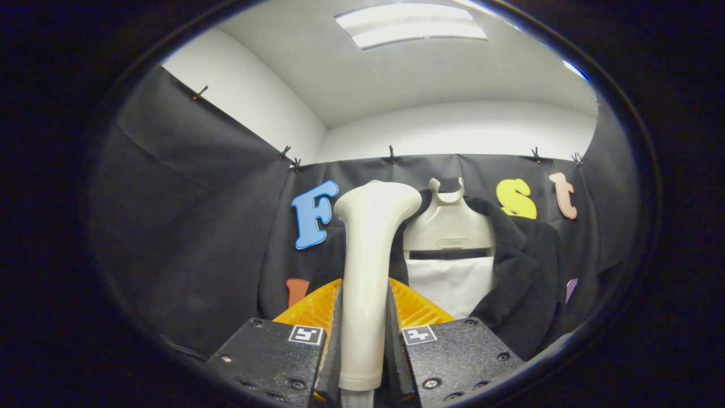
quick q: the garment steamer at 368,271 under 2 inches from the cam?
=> nope
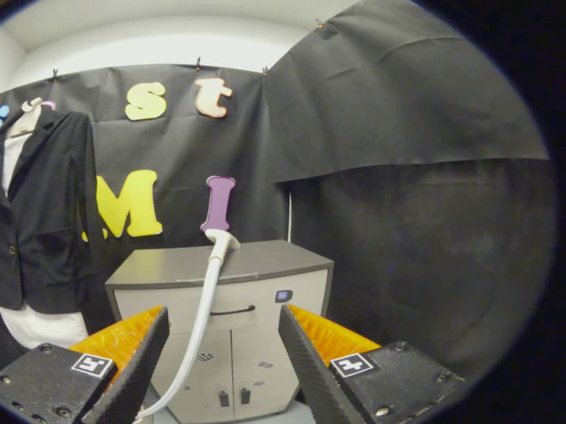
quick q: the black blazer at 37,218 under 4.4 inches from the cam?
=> nope
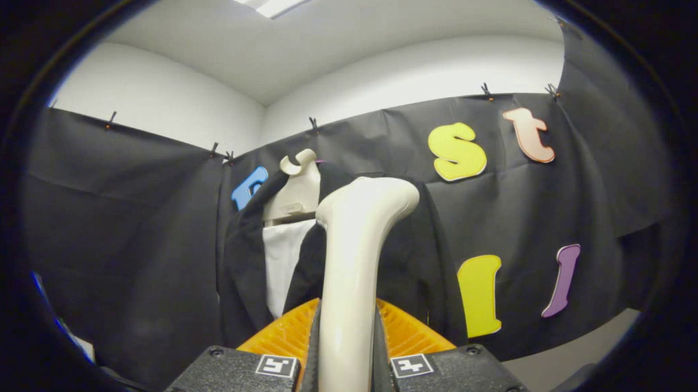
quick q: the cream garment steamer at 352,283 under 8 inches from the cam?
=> yep
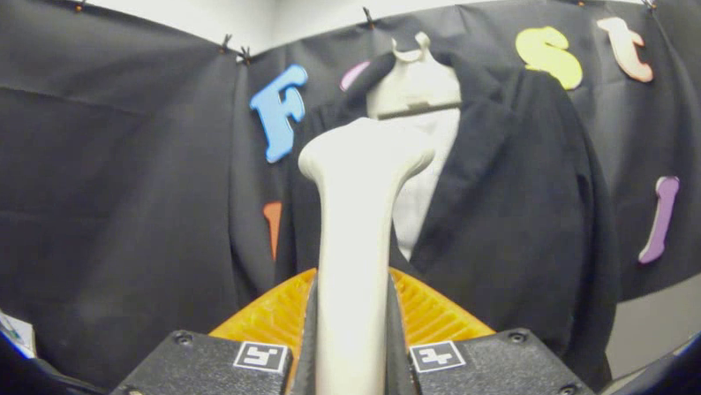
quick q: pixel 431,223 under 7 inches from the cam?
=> nope
